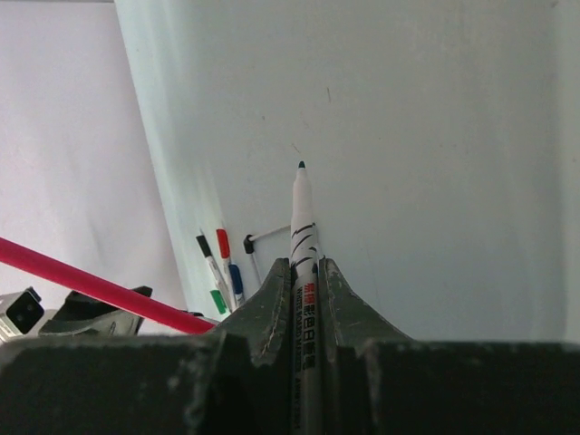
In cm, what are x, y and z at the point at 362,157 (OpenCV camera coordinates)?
(4.9, -4.1, 26.3)

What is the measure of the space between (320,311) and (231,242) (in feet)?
1.47

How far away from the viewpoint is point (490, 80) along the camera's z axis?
174 millimetres

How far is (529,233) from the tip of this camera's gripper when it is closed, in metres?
0.11

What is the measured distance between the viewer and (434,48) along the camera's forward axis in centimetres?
19.4

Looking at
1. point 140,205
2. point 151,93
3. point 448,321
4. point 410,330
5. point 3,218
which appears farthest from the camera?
point 140,205

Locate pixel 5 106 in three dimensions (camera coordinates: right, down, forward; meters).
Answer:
(-0.520, -0.203, 0.735)

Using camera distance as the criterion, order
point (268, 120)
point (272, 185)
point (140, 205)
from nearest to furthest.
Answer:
point (268, 120), point (272, 185), point (140, 205)

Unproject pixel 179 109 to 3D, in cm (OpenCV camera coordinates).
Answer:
(-15.9, -15.7, 57.3)

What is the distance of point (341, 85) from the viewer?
0.861ft

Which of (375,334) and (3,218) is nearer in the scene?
(375,334)

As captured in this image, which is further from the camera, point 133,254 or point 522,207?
point 133,254

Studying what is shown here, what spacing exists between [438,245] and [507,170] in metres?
0.06

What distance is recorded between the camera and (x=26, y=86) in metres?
0.74

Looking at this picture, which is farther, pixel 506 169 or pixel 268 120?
pixel 268 120

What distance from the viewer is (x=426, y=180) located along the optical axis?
22.1 centimetres

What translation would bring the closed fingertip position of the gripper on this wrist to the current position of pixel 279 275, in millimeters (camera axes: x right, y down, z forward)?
(-10, 0, -33)

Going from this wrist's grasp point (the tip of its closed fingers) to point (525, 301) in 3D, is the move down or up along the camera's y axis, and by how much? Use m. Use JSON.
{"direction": "down", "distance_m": 0.024}

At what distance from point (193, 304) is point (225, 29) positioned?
0.61m

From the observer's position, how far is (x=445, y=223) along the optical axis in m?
0.22

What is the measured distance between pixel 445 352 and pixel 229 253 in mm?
527

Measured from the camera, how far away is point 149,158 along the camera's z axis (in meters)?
0.88

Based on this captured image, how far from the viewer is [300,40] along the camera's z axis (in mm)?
287

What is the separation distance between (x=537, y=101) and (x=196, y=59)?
0.40m

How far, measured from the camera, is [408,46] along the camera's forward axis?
0.681 feet

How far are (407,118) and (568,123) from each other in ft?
0.28

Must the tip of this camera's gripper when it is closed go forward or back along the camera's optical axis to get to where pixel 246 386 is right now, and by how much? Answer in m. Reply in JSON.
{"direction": "back", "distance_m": 0.114}
